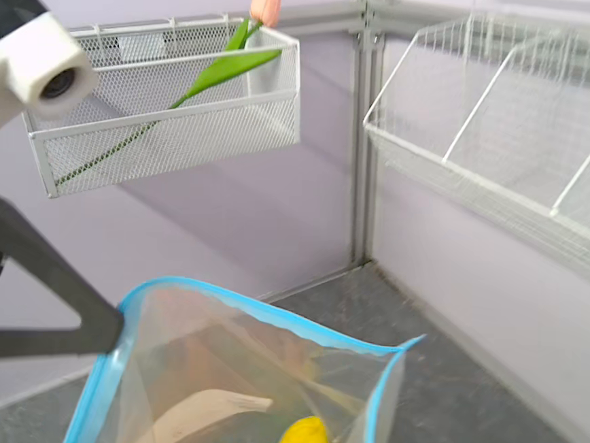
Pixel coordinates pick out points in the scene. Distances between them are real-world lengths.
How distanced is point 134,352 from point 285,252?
0.577m

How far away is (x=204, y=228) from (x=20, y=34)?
0.522 m

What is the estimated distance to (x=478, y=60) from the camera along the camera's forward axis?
0.524 metres

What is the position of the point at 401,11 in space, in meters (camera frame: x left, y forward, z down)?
(-0.140, 0.625, -0.253)

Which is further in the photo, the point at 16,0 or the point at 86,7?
the point at 86,7

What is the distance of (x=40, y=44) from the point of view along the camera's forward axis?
18.2cm

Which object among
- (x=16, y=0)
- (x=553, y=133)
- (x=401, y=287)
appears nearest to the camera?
(x=16, y=0)

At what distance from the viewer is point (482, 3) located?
1.695 feet

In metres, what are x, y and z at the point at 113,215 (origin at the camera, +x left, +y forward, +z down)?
(0.243, 0.623, -0.005)

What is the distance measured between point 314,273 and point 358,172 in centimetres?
18.3

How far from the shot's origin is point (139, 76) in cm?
54.6

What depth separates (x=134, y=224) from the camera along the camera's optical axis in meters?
0.641

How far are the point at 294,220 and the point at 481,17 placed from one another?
0.384m

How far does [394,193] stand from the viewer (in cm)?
74.7

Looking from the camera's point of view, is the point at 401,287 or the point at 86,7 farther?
the point at 401,287

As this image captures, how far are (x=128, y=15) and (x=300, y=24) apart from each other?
221 millimetres

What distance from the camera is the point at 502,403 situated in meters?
0.556

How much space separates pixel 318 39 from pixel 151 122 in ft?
1.066

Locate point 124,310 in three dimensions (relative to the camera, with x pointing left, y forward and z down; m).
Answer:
(0.075, 0.200, 0.037)

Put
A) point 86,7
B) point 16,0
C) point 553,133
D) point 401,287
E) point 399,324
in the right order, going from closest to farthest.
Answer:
point 16,0 < point 553,133 < point 86,7 < point 399,324 < point 401,287

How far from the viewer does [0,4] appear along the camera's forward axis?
177mm

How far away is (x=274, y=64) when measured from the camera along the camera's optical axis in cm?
53.4

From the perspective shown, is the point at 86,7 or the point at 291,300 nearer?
the point at 86,7
